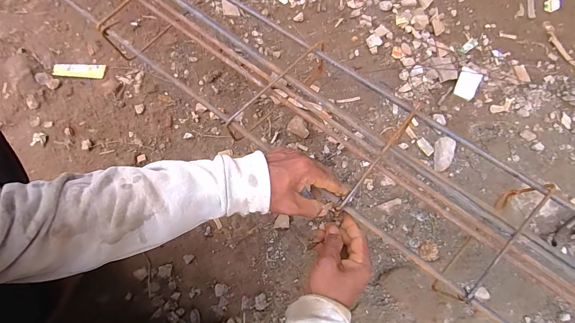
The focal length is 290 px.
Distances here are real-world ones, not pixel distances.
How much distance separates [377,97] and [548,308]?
49.0 centimetres

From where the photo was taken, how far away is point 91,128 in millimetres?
619

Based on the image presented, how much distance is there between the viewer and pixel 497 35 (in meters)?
0.676

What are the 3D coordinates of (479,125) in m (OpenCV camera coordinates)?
(0.406, -0.077, 0.623)

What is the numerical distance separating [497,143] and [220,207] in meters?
0.583

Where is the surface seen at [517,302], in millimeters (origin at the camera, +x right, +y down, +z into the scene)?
(401, 246, 515)

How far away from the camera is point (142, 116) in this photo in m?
0.623

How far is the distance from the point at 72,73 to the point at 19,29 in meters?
0.191

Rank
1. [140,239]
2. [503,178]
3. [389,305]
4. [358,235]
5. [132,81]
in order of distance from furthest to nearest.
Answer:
[132,81], [503,178], [389,305], [358,235], [140,239]

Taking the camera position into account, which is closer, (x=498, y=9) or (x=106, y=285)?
(x=106, y=285)

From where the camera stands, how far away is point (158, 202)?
0.309m

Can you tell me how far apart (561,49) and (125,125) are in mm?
972

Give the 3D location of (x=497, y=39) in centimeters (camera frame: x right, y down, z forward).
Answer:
(48.0, -28.0, 67.4)

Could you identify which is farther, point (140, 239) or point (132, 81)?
point (132, 81)

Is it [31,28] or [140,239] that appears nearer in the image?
[140,239]

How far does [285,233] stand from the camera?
57.1 cm

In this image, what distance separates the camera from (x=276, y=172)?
34.3cm

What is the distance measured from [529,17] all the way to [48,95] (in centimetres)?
109.6

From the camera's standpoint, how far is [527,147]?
1.969 feet

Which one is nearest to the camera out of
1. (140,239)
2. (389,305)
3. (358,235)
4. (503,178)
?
(140,239)

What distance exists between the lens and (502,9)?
0.695m

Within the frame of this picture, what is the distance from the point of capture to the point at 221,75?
65.4cm

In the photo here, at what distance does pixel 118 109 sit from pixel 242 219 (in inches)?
14.05
